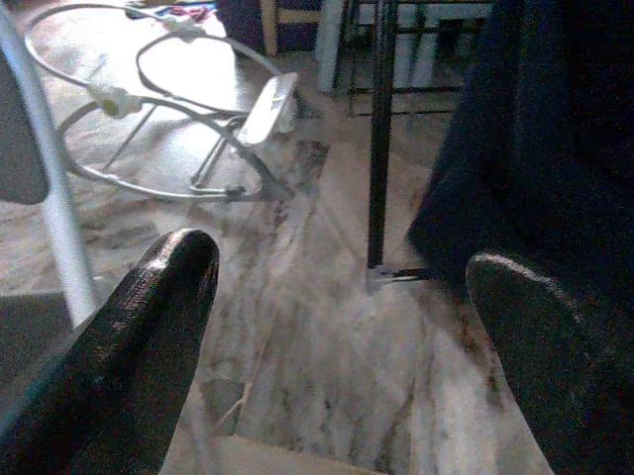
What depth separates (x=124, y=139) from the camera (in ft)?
3.929

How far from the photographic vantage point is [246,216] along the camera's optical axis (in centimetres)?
100.7

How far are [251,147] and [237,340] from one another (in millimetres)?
419

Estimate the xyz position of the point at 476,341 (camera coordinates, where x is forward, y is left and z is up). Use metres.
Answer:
(0.805, -0.311, -0.212)

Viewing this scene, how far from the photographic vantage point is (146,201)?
1.032m

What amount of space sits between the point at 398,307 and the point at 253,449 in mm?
389

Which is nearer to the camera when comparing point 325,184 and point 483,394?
point 483,394

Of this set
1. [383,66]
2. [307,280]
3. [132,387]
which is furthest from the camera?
[307,280]

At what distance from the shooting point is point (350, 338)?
2.634 ft

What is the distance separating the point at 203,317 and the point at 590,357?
75 millimetres

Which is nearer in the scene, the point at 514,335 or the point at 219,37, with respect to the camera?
the point at 514,335

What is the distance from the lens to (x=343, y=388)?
739mm

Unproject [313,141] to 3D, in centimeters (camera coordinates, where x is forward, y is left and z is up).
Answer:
(121.5, 2.2, 28.4)

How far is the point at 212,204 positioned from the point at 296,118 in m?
0.434

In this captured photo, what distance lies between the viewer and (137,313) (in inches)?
2.52

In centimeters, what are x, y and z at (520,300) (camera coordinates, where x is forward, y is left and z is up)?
(8.2, -4.0, -1.3)

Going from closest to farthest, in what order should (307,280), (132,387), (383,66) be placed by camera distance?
1. (132,387)
2. (383,66)
3. (307,280)

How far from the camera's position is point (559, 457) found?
70 mm

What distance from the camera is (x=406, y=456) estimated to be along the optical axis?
66.5 centimetres

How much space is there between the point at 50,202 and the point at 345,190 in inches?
33.48

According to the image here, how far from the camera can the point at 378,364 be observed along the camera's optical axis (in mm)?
768

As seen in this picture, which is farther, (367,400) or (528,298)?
(367,400)

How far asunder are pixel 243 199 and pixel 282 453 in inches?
22.89
